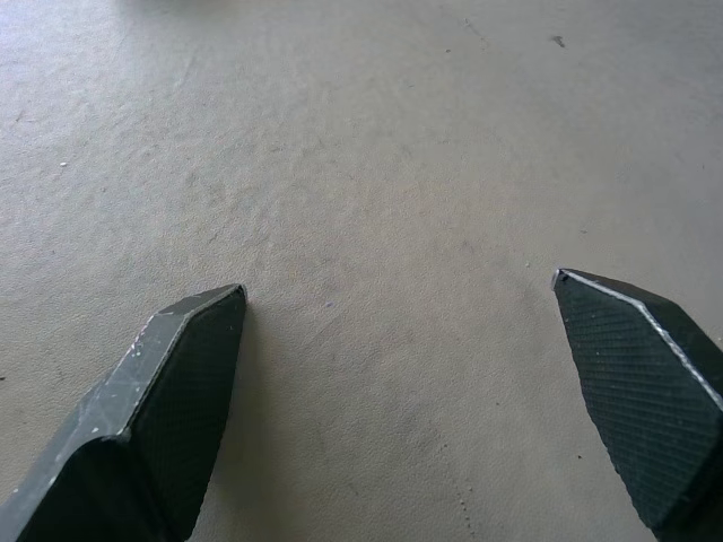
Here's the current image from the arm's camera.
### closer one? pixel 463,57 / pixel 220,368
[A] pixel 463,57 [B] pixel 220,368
B

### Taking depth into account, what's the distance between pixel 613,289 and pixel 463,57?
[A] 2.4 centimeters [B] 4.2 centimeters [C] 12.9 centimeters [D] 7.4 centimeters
C

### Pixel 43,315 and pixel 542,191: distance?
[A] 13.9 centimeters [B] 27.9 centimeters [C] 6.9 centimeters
A

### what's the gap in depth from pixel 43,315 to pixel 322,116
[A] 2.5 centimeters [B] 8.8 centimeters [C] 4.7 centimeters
C

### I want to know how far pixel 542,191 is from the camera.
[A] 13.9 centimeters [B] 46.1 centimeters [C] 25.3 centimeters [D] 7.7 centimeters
A

